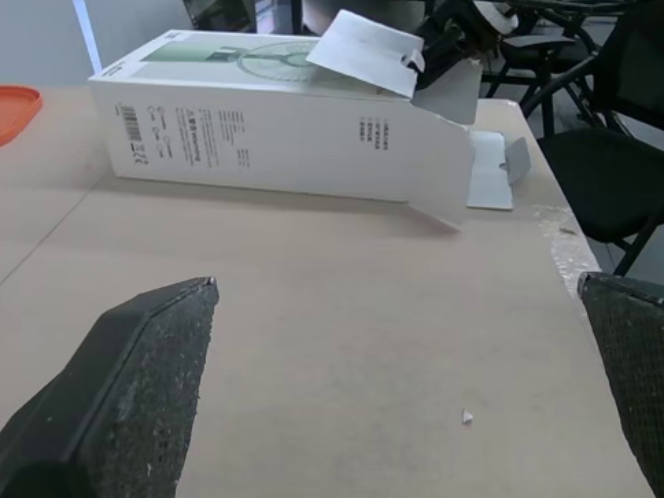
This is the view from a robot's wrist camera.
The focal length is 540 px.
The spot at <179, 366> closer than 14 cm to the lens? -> yes
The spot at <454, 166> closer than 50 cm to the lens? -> yes
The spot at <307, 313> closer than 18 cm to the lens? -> no
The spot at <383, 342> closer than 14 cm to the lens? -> no
